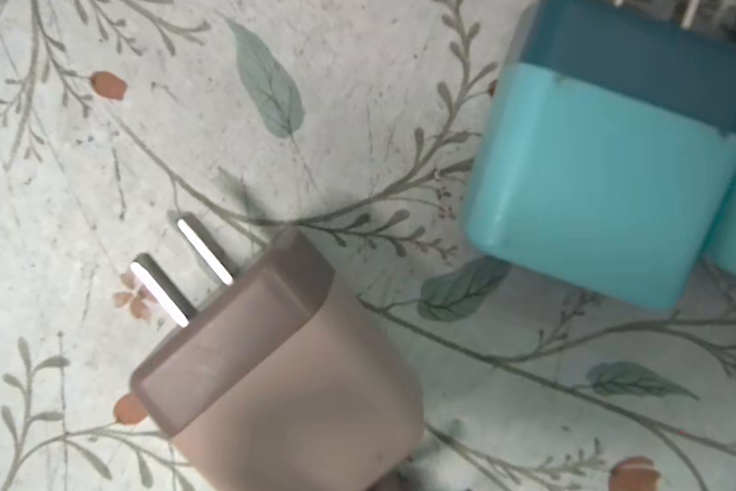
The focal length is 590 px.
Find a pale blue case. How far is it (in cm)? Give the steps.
Position in the image: (627, 102)
Edge pixels: (493, 110), (726, 188)
Span in the image = sqrt((726 - 493)^2 + (188 - 110)^2) = 246 px
Actual span: about 4.2 cm
Distance = focal length * actual span / span in the image = 590 * 4.2 / 246 = 10.1 cm
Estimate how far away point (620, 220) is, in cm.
10.3
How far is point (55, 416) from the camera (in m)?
0.14
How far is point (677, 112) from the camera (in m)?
0.10
